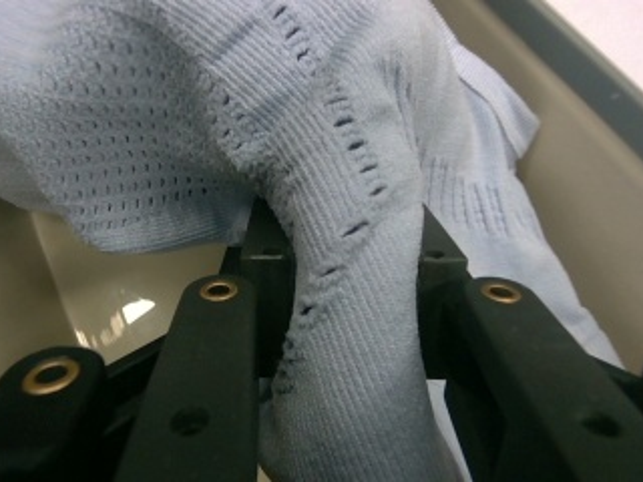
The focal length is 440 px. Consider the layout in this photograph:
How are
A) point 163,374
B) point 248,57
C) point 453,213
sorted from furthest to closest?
point 453,213, point 248,57, point 163,374

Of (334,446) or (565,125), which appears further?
(565,125)

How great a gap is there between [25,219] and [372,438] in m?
0.170

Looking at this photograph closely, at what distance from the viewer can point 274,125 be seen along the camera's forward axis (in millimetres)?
79

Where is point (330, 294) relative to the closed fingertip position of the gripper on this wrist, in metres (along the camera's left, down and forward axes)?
(-0.001, 0.014, -0.032)

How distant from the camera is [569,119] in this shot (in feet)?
0.469

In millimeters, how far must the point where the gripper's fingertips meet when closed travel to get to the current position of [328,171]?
31

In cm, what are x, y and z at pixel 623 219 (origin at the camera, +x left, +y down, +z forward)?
(-9.6, -0.7, 14.2)

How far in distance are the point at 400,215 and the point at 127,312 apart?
0.133 m

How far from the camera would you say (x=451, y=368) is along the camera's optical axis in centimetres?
8.0

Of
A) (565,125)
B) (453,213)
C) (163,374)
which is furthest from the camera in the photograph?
(565,125)

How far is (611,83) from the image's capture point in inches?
5.06

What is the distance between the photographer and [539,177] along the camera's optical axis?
16.2cm

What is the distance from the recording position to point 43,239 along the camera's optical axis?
0.579 feet

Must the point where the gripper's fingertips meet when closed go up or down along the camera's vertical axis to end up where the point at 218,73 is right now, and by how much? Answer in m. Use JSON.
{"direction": "up", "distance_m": 0.025}

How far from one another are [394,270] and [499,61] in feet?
0.374

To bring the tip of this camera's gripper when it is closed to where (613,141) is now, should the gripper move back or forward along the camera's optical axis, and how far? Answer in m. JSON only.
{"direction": "forward", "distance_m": 0.027}

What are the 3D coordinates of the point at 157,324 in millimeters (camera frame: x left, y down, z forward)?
(65, 33, 171)

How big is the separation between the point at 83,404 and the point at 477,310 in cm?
5.8

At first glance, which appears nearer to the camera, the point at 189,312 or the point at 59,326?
the point at 189,312

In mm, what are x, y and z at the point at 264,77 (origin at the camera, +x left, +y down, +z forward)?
(10, -29, 78)

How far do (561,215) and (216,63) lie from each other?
0.136 m

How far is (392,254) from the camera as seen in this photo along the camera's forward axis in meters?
0.078

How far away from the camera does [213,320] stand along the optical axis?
0.066 metres

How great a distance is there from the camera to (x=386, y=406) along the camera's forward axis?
2.86 inches

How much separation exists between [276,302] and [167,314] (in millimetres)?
108
